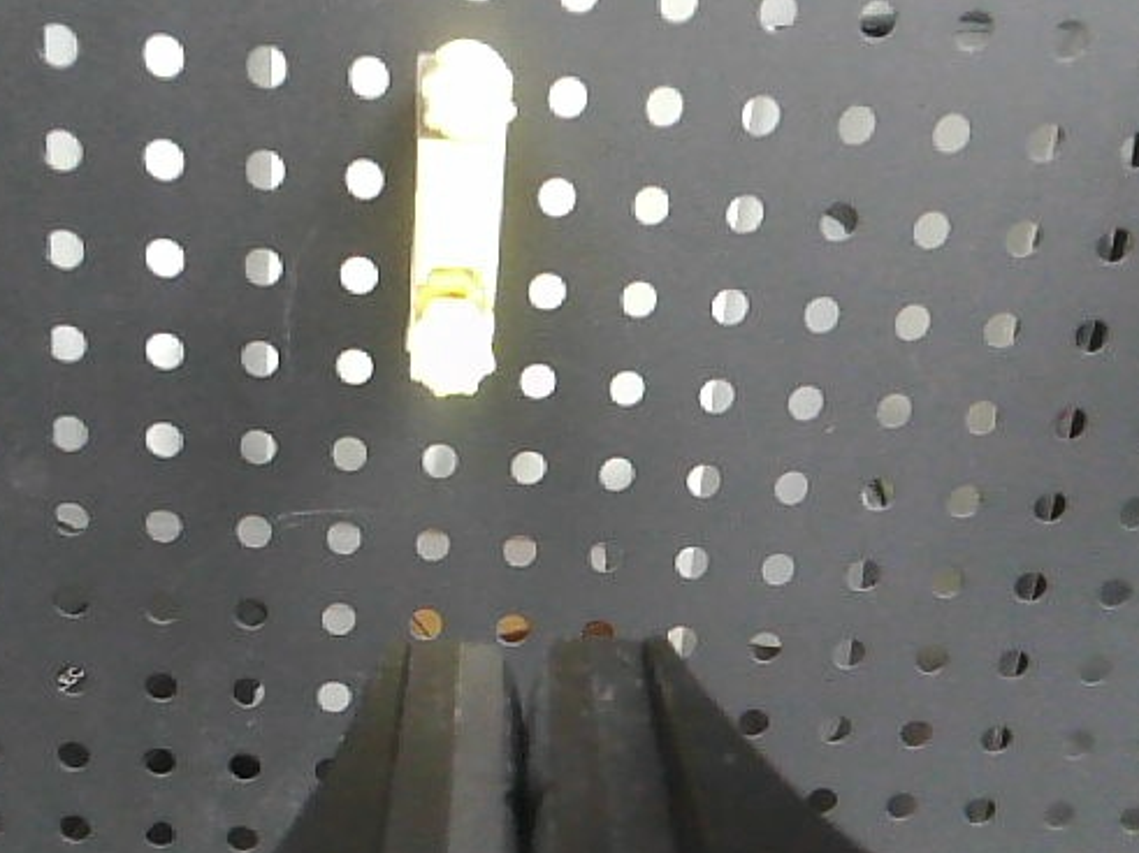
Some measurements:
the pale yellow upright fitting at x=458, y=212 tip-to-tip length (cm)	6
